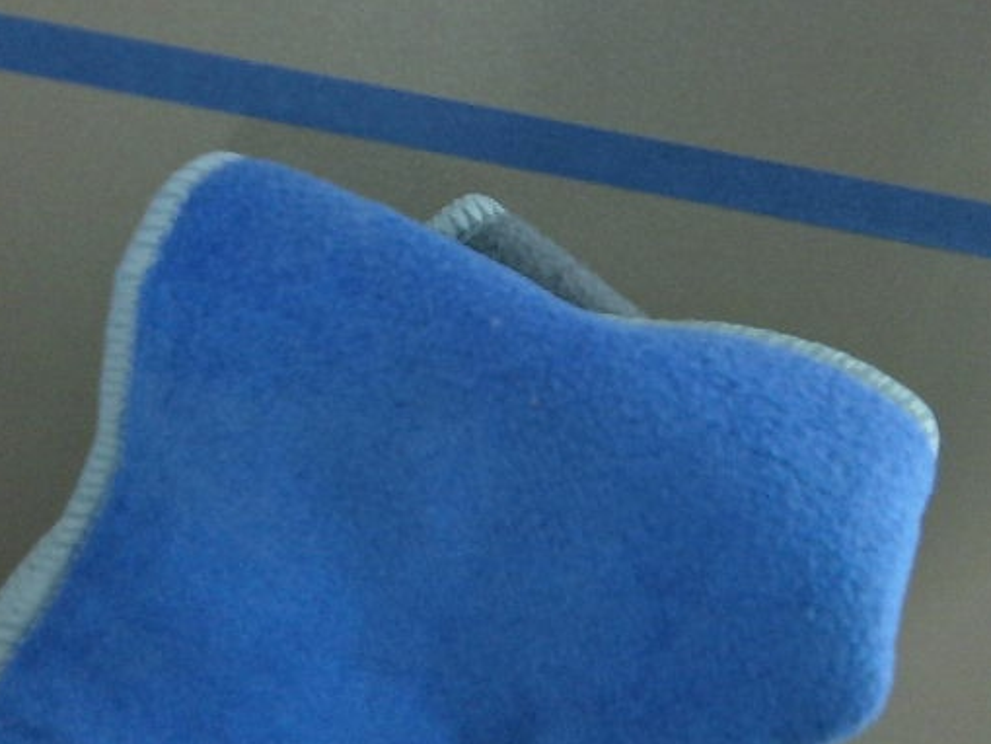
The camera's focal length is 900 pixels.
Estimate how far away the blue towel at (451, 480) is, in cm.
15.3
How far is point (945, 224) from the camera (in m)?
0.179
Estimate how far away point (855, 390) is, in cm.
14.4
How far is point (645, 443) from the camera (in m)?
0.139
